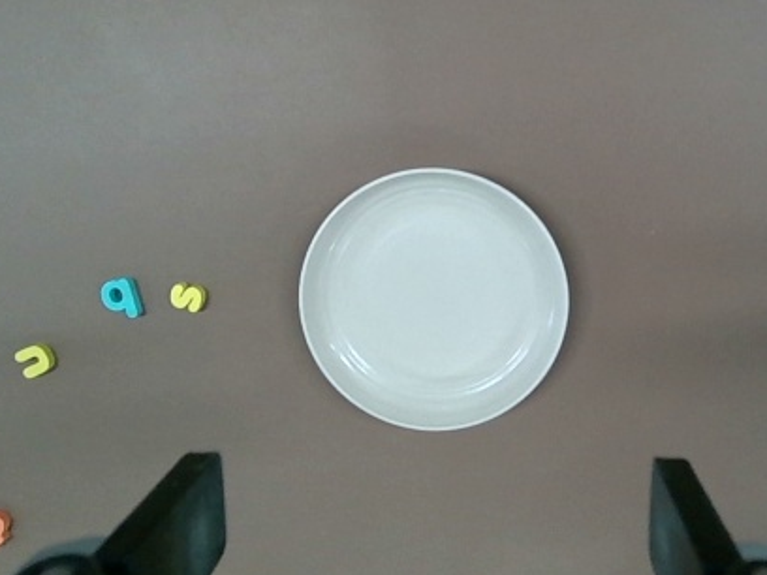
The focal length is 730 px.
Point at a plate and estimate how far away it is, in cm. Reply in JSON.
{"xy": [435, 292], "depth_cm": 55.5}
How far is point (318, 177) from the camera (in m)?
0.550
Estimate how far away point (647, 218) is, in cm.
54.7
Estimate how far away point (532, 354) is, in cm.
54.9
